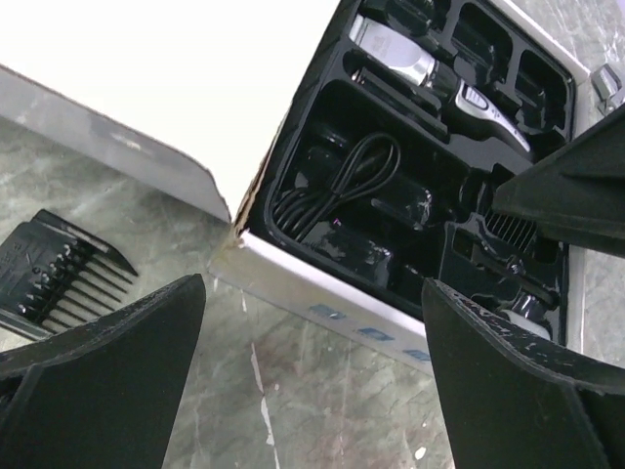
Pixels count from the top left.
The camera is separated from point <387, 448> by 232 mm.
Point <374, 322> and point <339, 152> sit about 104 mm from each other.
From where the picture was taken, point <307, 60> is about 209 mm away.
